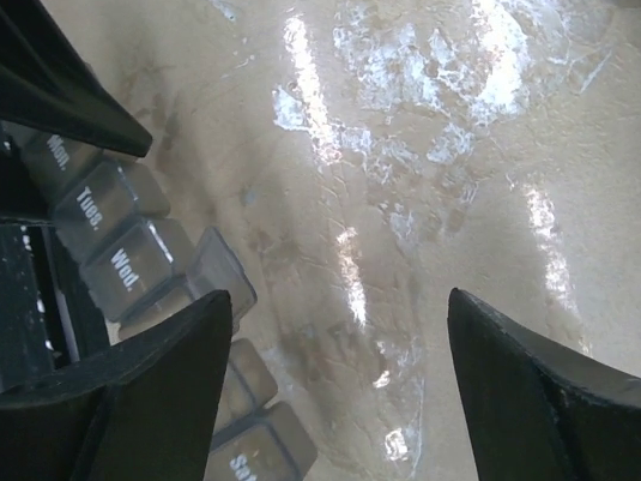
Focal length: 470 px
Give me the depth of the strip located at (120, 250).
About 181 millimeters
How far does the spot at pixel (454, 110) lie from the point of view of this shot?
About 211 millimeters
Who's closer to the camera, the spot at pixel (425, 180) or the spot at pixel (29, 264)?
The spot at pixel (425, 180)
Guess how far the spot at pixel (310, 420) is from the lens.
About 237 millimeters
Pick the nearer of the spot at pixel (14, 359) and the spot at pixel (597, 413).
The spot at pixel (597, 413)
Estimate depth: the spot at pixel (418, 451).
About 219 millimeters
how far between the spot at pixel (310, 420) and the strip located at (120, 250)
About 125 millimeters
